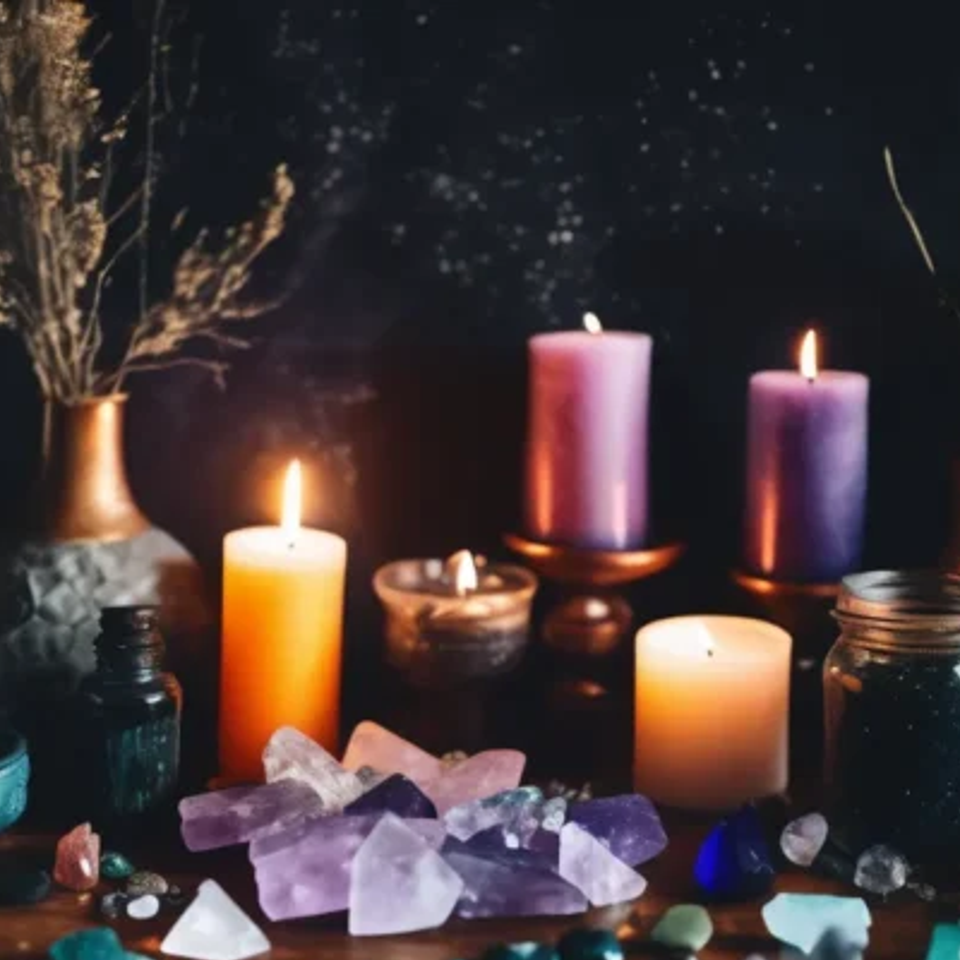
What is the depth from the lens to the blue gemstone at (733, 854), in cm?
119.1
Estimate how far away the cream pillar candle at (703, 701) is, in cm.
136.0
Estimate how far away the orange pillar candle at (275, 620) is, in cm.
140.9
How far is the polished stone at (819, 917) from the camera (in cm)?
113.1
